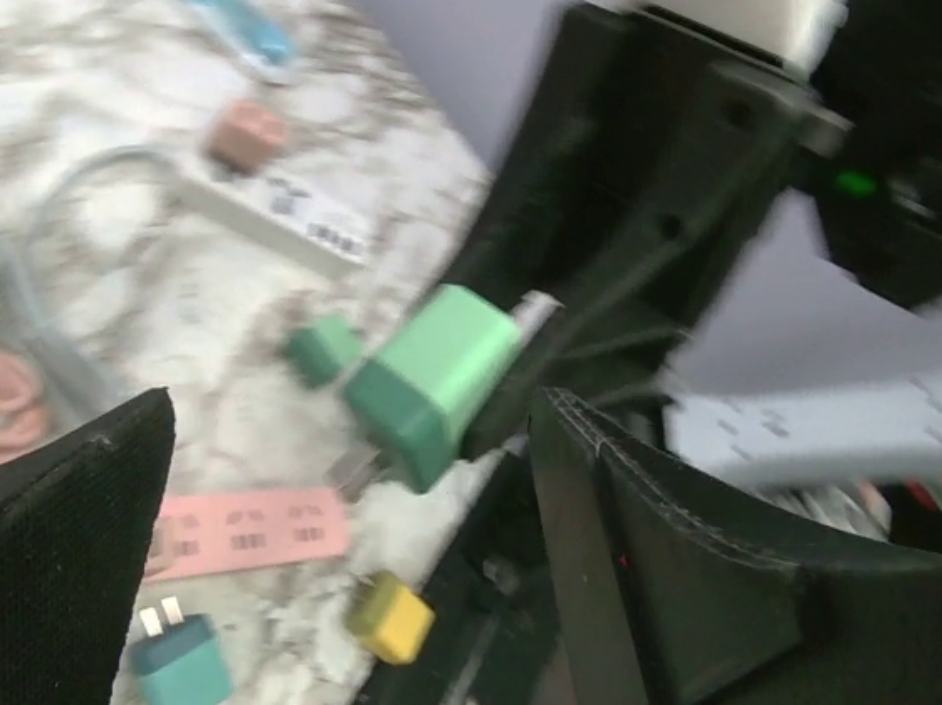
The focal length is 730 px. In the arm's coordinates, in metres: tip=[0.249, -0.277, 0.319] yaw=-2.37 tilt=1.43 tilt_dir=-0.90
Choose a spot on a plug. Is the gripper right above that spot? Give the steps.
Plug: at (432, 380)
Where the gripper would land: (10, 597)
Offset right in the picture ~ 0.036 m
Offset up in the picture ~ 0.022 m
Picture right, in the arm's axes = (cos(yaw), sin(yaw)) = (cos(-2.37), sin(-2.37)) = (-0.717, -0.697)
Picture up, in the arm's axes = (-sin(yaw), cos(yaw)) = (0.697, -0.717)
Move = offset right * picture right + offset up * picture up = 0.036 * (-0.717, -0.697) + 0.022 * (0.697, -0.717) = (-0.010, -0.041) m
Goal = tip + move = (0.249, -0.277) + (-0.010, -0.041) = (0.239, -0.318) m
Length of the move = sqrt((-0.010)**2 + (-0.041)**2) = 0.042 m
Lined up (within 0.02 m)? 0.042 >= 0.02, so no
